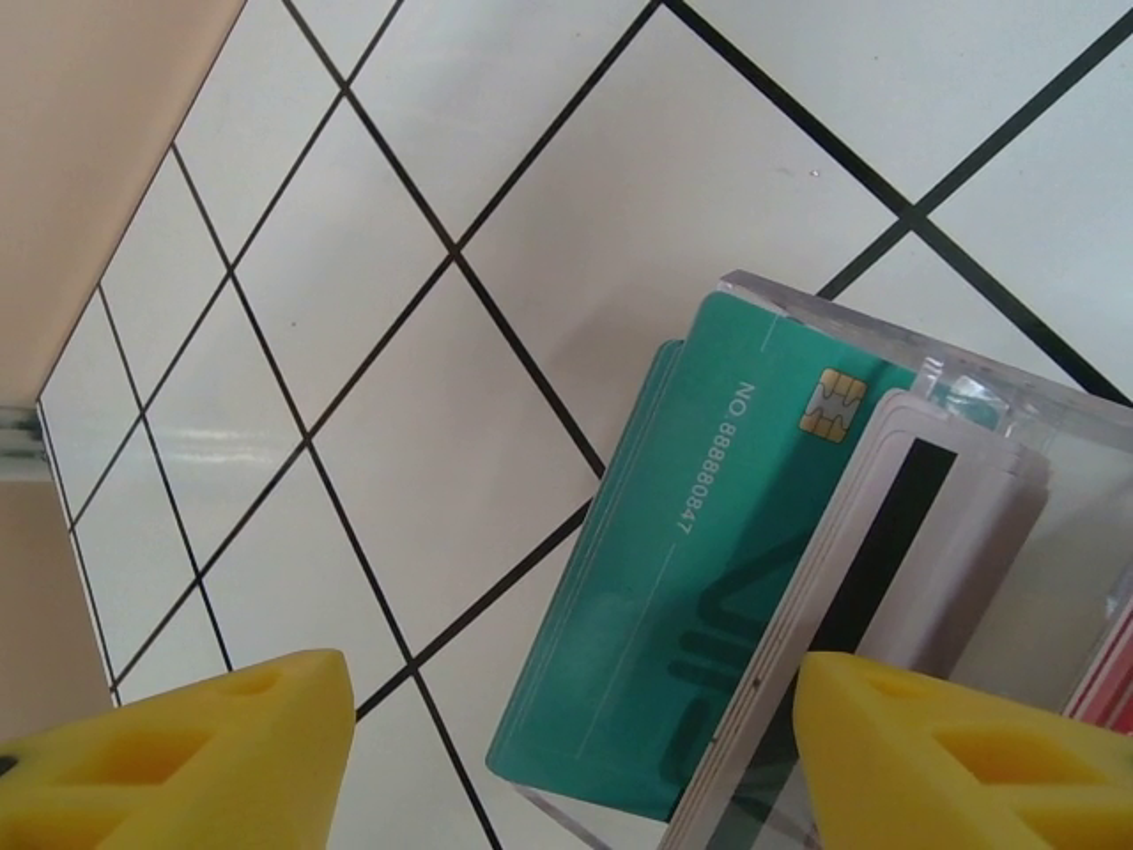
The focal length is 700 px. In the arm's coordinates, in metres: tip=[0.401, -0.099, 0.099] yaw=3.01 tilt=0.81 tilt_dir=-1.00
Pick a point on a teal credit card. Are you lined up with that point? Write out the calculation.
Teal credit card: pixel (709, 585)
Spot straight below the gripper: (668, 650)
Error right in the image ≈ 0.008 m
Error up in the image ≈ 0.011 m
Image right, in the arm's axes = (cos(yaw), sin(yaw)) = (cos(3.01), sin(3.01)) = (-0.991, 0.131)
Image up, in the arm's axes = (-sin(yaw), cos(yaw)) = (-0.131, -0.991)
Move = error right × image right + error up × image up = 0.008 × (-0.991, 0.131) + 0.011 × (-0.131, -0.991) = (-0.009, -0.010) m
New position = tip + move = (0.401, -0.099) + (-0.009, -0.010) = (0.392, -0.109) m
Length of the move = √((-0.009)² + (-0.010)²) = 0.013 m
Lined up (within 0.02 m)? 0.013 < 0.02, so yes
